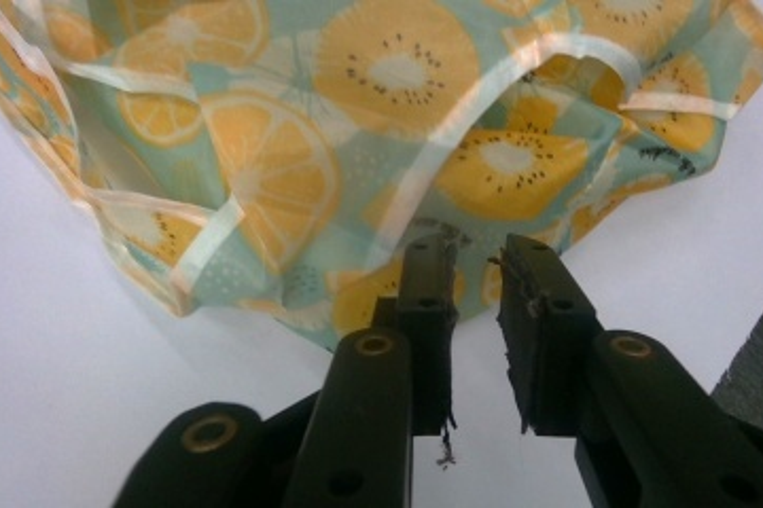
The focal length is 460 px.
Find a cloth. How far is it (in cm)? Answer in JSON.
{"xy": [272, 134], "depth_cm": 12.0}
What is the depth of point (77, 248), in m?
0.17
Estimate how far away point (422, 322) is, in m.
0.08
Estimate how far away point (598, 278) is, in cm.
21.0
